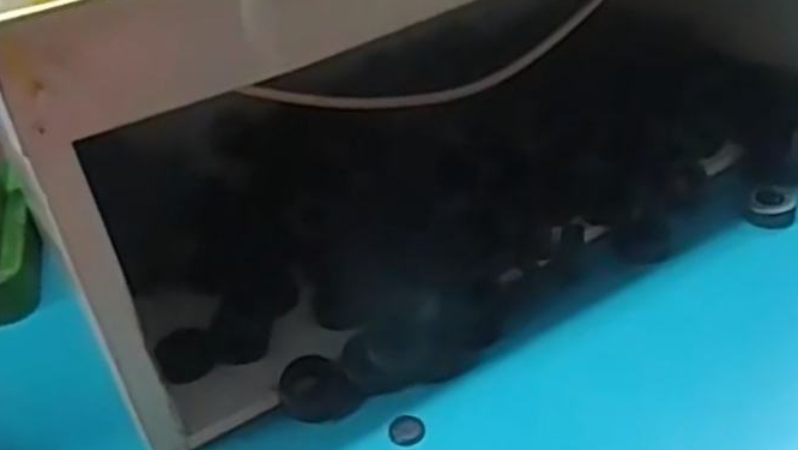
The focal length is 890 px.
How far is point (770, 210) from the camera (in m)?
0.635
